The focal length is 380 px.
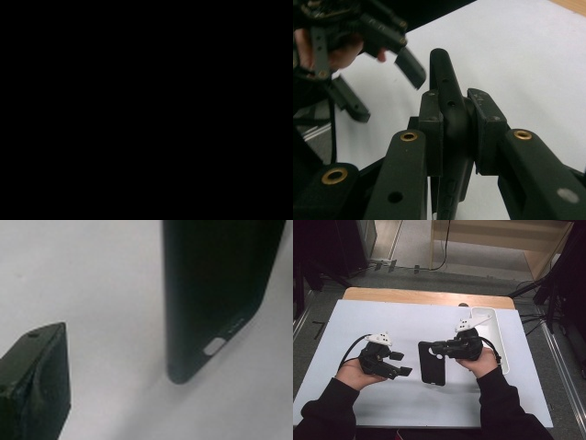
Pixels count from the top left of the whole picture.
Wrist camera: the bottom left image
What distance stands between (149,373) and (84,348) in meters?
0.043

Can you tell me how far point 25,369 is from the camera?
79 millimetres

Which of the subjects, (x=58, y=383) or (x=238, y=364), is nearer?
(x=58, y=383)

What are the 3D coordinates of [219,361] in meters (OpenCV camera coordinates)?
(0.049, 0.021, 0.252)

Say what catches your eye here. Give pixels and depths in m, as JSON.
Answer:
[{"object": "case", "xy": [224, 248], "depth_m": 0.164}]

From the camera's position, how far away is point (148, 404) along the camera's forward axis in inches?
8.71

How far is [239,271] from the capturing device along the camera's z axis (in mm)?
186

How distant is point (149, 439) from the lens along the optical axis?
0.691 feet

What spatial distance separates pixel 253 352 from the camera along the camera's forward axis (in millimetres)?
264

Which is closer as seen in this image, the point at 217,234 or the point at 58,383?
the point at 58,383

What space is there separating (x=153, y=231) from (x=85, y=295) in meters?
0.085

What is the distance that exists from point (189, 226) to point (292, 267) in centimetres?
21.3

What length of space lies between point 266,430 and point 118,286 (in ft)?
0.442

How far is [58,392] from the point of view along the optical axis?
97 millimetres

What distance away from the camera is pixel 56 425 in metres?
0.095

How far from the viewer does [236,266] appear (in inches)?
7.10

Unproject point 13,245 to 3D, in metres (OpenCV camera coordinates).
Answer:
(-0.088, -0.056, 0.251)

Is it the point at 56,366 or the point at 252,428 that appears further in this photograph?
the point at 252,428
